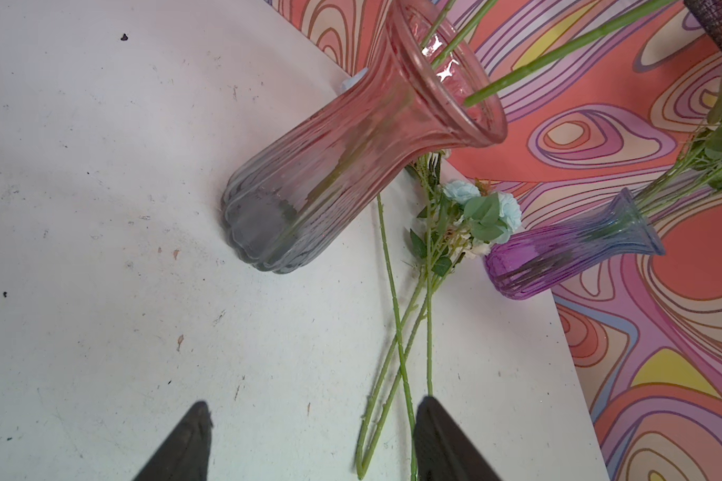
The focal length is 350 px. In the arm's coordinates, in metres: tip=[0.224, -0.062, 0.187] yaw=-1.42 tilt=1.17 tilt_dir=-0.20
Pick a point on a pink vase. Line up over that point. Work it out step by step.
Pink vase: pixel (349, 167)
Where the gripper would land: (117, 450)
Error right in the picture ~ 0.067 m
Error up in the picture ~ 0.147 m
Picture right, in the arm's axes = (cos(yaw), sin(yaw)) = (cos(-1.42), sin(-1.42)) = (0.150, -0.989)
Picture up, in the arm's axes = (-sin(yaw), cos(yaw)) = (0.989, 0.150)
Move = error right * picture right + error up * picture up = 0.067 * (0.150, -0.989) + 0.147 * (0.989, 0.150) = (0.155, -0.044) m
Target = tip + move = (0.224, -0.062) + (0.155, -0.044) = (0.379, -0.106) m
Distance to move = sqrt(0.155**2 + (-0.044)**2) = 0.161 m
Lined up to begin with (within 0.02 m)? 0.161 >= 0.02, so no
